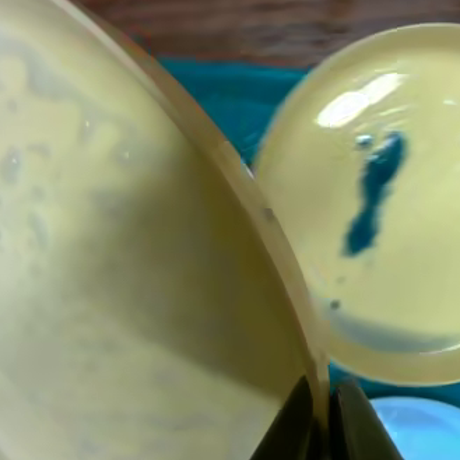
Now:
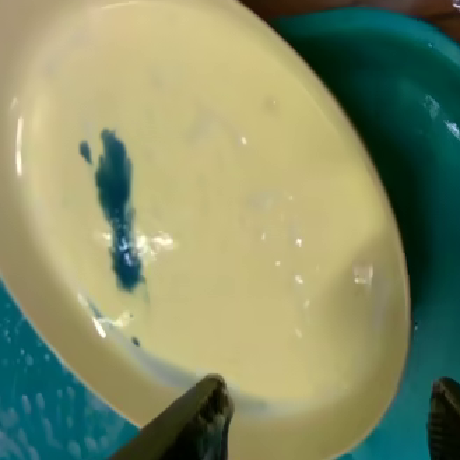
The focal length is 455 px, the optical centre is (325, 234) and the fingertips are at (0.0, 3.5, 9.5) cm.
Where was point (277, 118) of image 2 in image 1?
out of view
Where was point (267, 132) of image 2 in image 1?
out of view
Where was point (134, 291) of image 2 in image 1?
[358, 256]
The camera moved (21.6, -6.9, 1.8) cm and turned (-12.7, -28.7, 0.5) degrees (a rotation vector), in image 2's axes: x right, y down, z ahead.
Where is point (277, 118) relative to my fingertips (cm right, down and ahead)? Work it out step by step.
In image 1: out of view, so can't triangulate
Estimated depth ≈ 13.2 cm
Right of the camera = (x - centre x) × depth / focal length = (277 - 325) × 13.2 / 455 = -1.4 cm
Down from the camera = (y - centre y) × depth / focal length = (118 - 234) × 13.2 / 455 = -3.4 cm
From the fingertips = (right, down, depth) - fingertips = (-1.4, -3.4, 13.2) - (0.0, 3.5, 9.5) = (-1.4, -6.9, 3.7) cm
Between the fingers? no
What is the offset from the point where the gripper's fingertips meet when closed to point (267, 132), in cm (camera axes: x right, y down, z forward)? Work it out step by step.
In image 1: out of view, so can't triangulate
Estimated depth ≈ 13.5 cm
Right of the camera = (x - centre x) × depth / focal length = (267 - 325) × 13.5 / 455 = -1.7 cm
Down from the camera = (y - centre y) × depth / focal length = (132 - 234) × 13.5 / 455 = -3.0 cm
From the fingertips = (right, down, depth) - fingertips = (-1.7, -3.0, 13.5) - (0.0, 3.5, 9.5) = (-1.7, -6.5, 4.0) cm
Between the fingers? no
